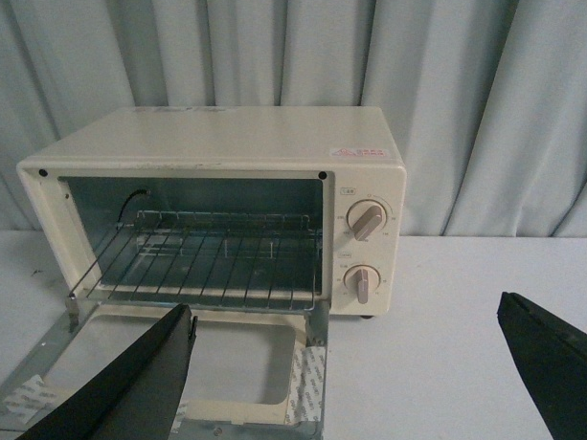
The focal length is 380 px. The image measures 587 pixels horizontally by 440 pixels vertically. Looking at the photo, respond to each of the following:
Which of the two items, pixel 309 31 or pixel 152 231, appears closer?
pixel 309 31

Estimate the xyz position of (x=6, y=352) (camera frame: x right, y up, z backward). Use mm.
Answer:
(-313, -145, -416)

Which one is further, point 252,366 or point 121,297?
point 121,297

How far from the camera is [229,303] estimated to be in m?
0.426

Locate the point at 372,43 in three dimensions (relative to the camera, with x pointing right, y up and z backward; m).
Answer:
(0.094, 0.208, -0.446)

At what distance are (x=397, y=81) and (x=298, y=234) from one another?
23.3 cm

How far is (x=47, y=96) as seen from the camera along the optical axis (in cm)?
50.0

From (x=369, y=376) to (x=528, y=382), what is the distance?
0.320 meters

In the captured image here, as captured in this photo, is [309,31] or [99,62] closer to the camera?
[309,31]

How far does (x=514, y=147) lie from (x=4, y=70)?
673mm

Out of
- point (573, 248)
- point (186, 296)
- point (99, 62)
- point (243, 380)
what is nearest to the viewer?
point (243, 380)

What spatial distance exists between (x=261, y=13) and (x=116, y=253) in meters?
0.324

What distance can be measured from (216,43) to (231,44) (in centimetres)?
1.7

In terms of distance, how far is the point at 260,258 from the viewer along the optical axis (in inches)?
19.06

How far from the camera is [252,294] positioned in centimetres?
42.3

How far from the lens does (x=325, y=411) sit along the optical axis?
0.351m

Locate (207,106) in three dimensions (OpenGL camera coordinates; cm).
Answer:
(-11.3, 14.9, -50.3)

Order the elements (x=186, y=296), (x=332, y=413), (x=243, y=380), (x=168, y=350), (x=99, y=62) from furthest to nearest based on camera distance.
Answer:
1. (x=99, y=62)
2. (x=186, y=296)
3. (x=243, y=380)
4. (x=332, y=413)
5. (x=168, y=350)

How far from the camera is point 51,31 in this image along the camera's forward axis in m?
0.453

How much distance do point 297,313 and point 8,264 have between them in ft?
1.453

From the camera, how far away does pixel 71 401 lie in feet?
0.221

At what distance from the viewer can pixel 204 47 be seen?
1.538ft

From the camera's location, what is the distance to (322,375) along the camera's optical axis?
384mm
